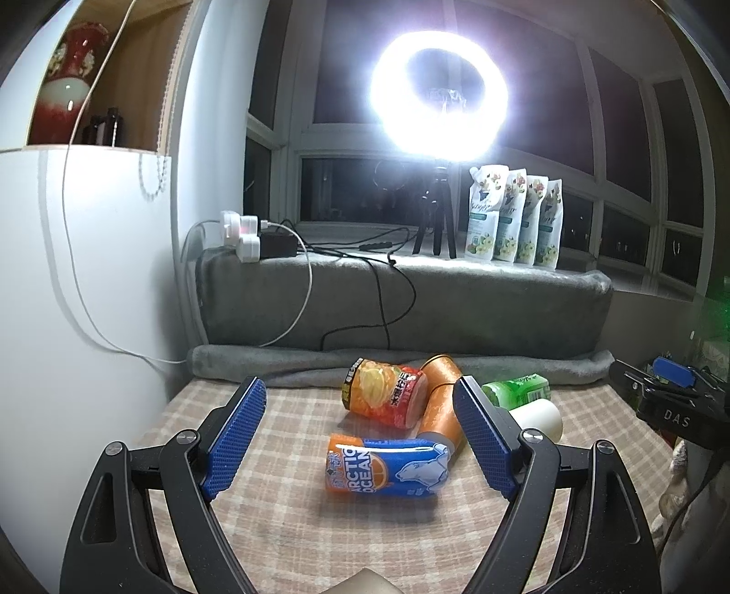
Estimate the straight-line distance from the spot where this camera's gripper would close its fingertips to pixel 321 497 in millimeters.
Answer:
208

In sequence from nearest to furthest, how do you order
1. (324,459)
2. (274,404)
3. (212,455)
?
(212,455)
(324,459)
(274,404)

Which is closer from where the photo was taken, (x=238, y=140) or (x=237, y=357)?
(x=237, y=357)

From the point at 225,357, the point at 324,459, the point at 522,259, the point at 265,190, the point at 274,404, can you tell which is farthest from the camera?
the point at 265,190

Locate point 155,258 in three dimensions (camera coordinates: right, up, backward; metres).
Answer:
(-0.342, 0.076, -0.377)

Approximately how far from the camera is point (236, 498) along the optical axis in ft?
0.733

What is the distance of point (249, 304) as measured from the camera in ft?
1.467

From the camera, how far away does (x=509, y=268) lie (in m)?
0.445

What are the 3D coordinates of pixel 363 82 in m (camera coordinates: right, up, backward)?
(0.017, 0.959, -0.941)

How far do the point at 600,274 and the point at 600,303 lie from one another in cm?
6.6

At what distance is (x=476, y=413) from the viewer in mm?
90

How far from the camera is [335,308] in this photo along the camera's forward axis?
1.461 feet

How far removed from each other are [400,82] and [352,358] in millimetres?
503

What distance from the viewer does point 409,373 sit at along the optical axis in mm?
344

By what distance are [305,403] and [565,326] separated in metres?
0.497

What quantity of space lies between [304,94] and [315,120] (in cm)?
13.7

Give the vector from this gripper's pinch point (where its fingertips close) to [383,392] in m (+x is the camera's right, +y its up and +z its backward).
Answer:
(0.029, -0.073, -0.202)

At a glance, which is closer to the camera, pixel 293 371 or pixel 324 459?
pixel 324 459

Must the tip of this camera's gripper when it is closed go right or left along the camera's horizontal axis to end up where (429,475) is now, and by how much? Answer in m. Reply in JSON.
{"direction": "right", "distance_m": 0.066}

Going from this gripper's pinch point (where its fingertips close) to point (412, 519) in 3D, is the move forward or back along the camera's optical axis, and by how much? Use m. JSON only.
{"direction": "forward", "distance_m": 0.090}

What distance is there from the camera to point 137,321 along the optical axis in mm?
338

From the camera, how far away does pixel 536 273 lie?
43.6 centimetres

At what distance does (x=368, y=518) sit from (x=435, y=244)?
1.648 ft

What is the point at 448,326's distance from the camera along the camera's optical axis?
1.472ft

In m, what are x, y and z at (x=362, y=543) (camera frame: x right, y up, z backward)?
(0.002, -0.224, -0.194)

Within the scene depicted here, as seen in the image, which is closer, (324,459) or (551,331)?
(324,459)

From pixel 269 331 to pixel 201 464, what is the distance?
41.3cm
